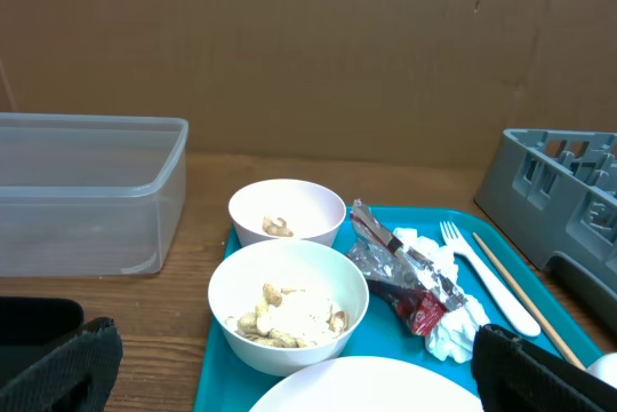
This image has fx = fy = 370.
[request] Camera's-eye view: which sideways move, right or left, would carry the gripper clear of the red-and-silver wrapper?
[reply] left
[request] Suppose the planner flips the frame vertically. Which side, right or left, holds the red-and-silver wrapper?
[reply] right
